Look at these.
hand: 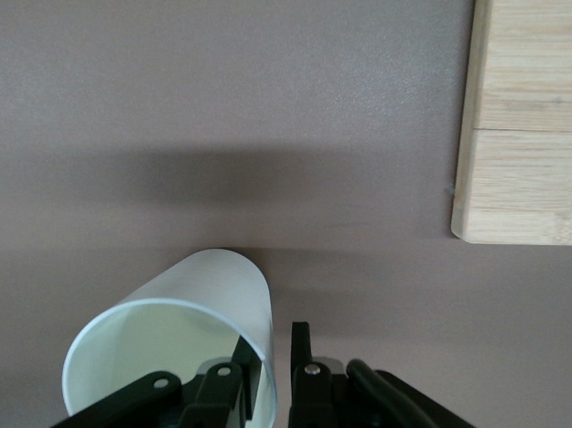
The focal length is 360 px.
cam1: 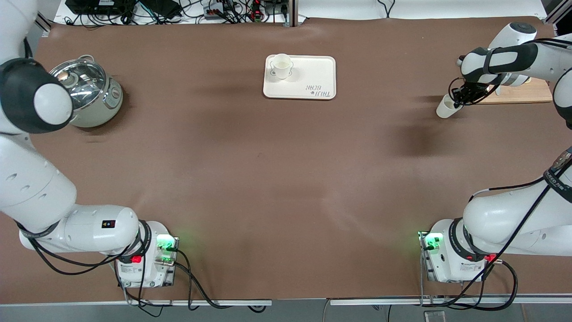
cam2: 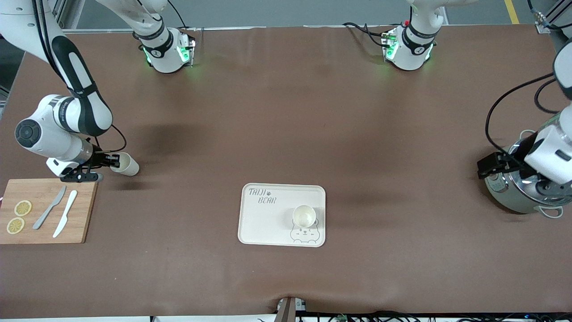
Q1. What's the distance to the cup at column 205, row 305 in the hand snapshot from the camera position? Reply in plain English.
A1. The camera sees the cup at column 205, row 305 in the hand snapshot at a depth of 4.8 in.

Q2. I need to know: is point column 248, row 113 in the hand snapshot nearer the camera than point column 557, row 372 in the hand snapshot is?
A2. Yes.

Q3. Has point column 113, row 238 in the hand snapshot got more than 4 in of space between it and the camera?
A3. Yes.

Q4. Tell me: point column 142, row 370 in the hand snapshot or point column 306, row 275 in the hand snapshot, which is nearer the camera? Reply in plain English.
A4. The nearer to the camera, of point column 142, row 370 in the hand snapshot and point column 306, row 275 in the hand snapshot, is point column 142, row 370 in the hand snapshot.

